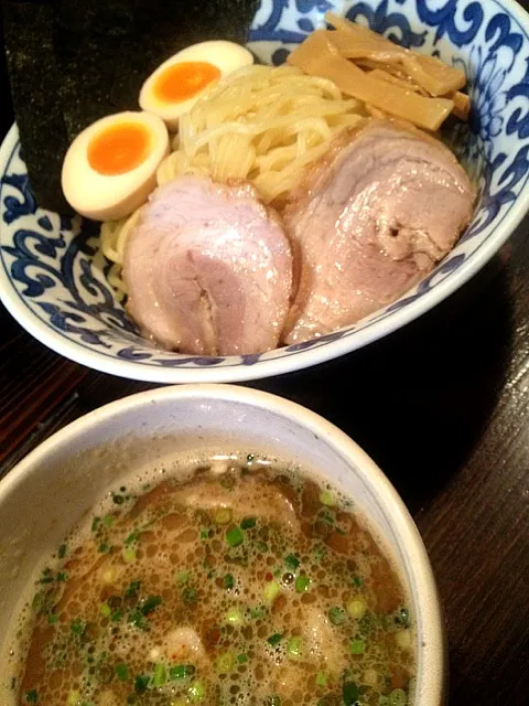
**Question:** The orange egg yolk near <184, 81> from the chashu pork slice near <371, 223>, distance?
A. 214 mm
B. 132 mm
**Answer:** B. 132 mm

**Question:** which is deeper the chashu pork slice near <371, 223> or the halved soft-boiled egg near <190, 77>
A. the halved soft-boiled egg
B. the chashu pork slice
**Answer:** A. the halved soft-boiled egg

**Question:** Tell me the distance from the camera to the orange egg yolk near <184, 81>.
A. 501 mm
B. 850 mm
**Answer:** A. 501 mm

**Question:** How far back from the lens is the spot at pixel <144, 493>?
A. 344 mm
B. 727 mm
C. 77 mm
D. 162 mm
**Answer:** A. 344 mm

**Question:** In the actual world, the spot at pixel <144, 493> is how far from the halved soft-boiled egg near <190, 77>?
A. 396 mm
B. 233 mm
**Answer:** B. 233 mm

